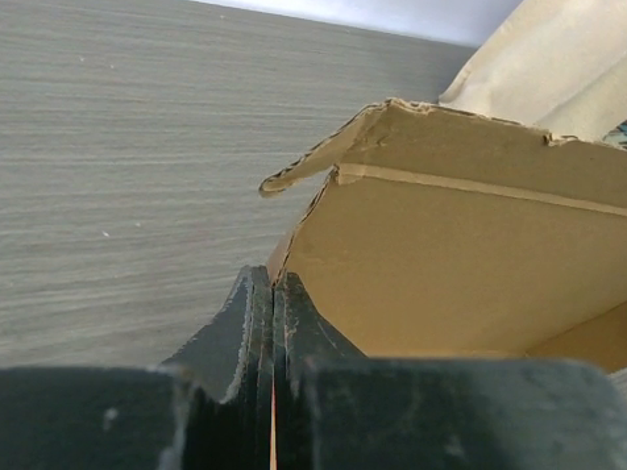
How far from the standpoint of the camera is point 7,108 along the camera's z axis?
301 millimetres

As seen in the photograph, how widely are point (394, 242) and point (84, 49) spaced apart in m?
0.30

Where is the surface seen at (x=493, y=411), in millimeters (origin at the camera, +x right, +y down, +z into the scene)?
(11, 11, 33)

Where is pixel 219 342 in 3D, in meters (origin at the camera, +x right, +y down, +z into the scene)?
(-0.017, 0.019, 0.092)

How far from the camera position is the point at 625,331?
25.3 cm

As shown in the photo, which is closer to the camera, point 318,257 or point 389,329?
point 318,257

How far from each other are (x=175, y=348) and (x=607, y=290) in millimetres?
202

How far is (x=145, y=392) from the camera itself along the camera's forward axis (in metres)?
0.03

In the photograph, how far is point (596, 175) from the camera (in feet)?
0.54

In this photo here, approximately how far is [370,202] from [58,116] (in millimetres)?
248

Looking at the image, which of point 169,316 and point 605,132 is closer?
point 169,316

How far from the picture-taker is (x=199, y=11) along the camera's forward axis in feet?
1.51

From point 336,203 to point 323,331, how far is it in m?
0.06

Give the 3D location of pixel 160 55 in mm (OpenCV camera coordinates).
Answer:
(-120, -140, 395)

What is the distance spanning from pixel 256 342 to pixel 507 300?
6.69 inches

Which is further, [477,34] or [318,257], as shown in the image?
[477,34]

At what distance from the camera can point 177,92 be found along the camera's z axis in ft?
1.23

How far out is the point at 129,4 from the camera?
0.42 metres

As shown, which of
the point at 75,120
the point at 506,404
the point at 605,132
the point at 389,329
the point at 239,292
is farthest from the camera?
the point at 605,132

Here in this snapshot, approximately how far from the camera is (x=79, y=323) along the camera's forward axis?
0.24 meters

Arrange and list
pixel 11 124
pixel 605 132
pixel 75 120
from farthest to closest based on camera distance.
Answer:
pixel 605 132 → pixel 75 120 → pixel 11 124

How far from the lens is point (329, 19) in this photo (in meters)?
0.58

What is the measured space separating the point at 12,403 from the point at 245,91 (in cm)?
40.1
